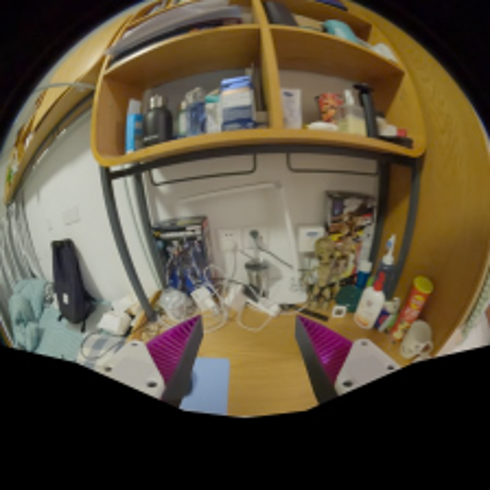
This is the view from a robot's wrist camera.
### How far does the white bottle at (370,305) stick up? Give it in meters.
0.187

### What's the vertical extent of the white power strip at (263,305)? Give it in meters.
0.041

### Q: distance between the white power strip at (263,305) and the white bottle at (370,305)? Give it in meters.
0.350

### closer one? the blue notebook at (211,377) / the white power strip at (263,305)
blue notebook

